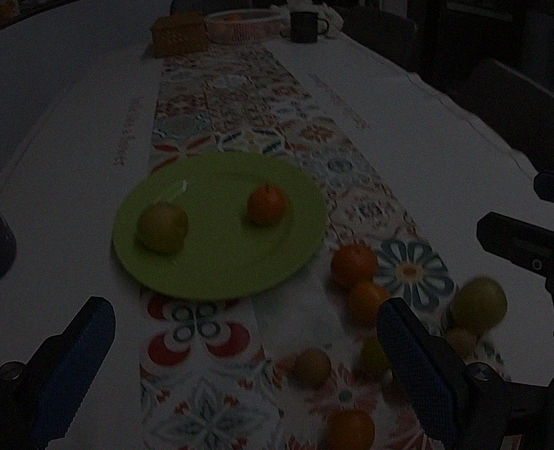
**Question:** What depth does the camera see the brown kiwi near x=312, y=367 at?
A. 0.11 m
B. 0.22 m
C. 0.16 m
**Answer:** B

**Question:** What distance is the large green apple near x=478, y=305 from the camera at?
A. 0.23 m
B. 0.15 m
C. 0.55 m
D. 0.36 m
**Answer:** A

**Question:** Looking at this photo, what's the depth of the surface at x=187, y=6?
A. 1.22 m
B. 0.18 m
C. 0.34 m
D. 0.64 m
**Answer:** A

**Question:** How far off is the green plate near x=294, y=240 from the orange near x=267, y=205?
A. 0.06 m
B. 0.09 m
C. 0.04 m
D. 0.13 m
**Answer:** C

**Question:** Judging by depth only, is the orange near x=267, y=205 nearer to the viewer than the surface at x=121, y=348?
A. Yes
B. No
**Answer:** B

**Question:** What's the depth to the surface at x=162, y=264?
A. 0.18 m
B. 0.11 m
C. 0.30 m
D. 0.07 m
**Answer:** C

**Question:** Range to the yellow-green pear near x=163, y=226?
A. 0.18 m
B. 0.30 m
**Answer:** B

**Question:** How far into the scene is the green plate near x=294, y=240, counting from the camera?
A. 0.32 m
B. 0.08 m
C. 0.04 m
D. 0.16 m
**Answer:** A

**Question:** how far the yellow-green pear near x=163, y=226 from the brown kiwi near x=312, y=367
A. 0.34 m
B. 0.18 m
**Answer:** B

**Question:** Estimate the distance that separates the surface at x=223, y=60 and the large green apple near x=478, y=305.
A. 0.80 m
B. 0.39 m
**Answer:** A

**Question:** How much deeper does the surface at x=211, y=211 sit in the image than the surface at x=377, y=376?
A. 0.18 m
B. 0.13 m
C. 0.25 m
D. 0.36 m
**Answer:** B

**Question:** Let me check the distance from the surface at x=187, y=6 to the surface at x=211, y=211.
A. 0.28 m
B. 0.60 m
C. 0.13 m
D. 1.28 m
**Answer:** D

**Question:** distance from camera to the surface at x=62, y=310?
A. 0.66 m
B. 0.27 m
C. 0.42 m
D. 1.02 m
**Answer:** B

